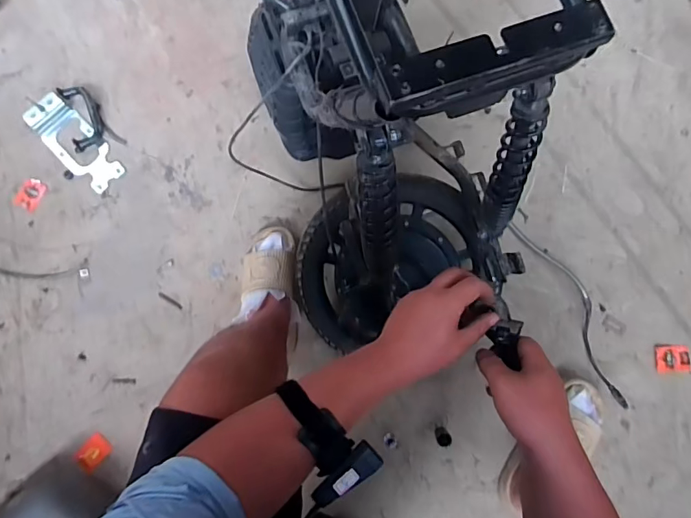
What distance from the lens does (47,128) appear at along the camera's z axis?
108.2cm

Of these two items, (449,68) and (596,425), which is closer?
(449,68)

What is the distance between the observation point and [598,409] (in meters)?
0.876

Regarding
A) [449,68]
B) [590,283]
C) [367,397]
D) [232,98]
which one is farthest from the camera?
[232,98]

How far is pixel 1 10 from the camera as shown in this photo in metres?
1.157

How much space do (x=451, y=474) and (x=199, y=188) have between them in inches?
31.83

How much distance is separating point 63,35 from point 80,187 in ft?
1.306

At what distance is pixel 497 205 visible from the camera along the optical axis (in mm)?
659

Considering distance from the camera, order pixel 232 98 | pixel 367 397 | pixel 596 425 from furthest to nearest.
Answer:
1. pixel 232 98
2. pixel 596 425
3. pixel 367 397

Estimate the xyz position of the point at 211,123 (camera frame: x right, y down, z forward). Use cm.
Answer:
(-30.8, -31.3, 107.9)

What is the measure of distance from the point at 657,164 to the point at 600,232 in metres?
0.204

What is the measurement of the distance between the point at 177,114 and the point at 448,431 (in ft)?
3.021

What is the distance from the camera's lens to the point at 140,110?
43.10 inches

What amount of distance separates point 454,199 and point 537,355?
1.198ft

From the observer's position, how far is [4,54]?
113.9cm

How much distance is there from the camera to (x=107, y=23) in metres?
1.147

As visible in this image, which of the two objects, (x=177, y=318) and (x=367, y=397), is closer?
(x=367, y=397)

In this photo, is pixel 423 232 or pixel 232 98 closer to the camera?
pixel 423 232

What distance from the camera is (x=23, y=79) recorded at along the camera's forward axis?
3.687 feet

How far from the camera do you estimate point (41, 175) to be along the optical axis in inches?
42.37

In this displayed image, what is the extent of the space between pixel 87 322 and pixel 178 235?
267mm

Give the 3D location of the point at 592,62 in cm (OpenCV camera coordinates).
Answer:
(56.0, -44.4, 103.2)

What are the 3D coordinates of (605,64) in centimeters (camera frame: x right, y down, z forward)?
(58.8, -43.9, 102.9)
